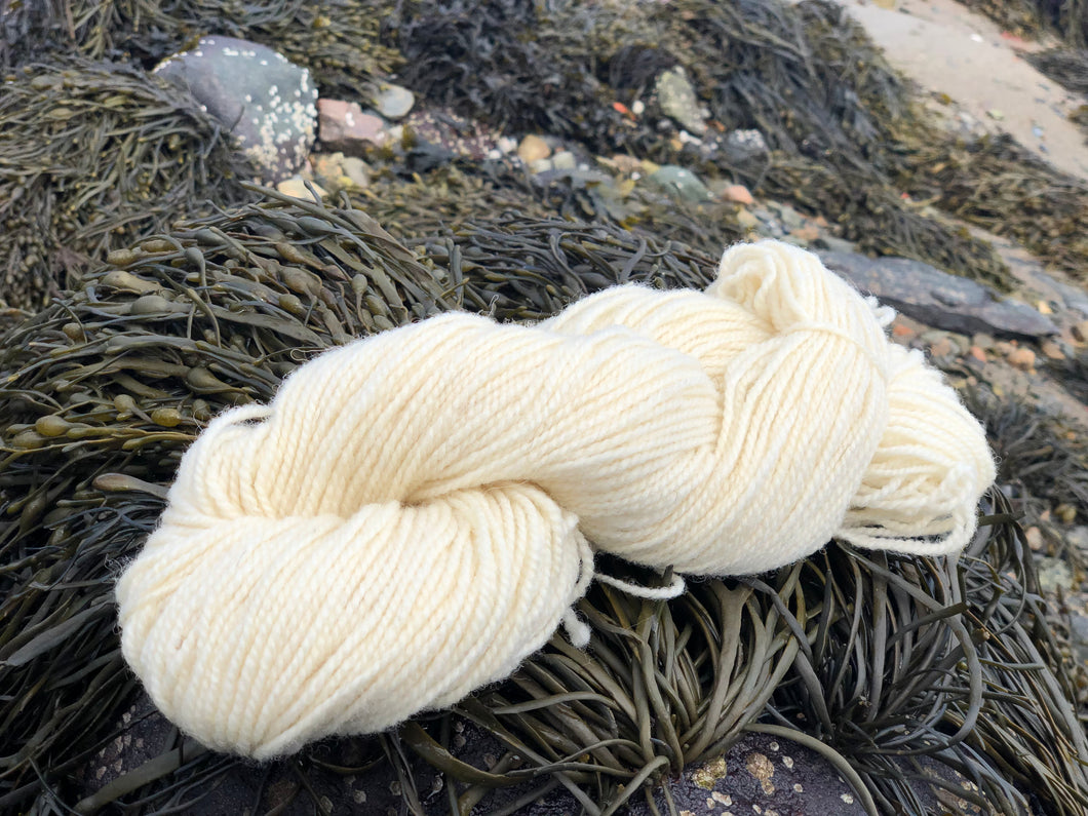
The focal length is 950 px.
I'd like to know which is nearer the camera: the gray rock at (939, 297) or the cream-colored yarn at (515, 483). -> The cream-colored yarn.
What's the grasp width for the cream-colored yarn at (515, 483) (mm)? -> 97 millimetres, roughly.
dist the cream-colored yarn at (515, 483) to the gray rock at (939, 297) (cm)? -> I'd say 47.7 centimetres.
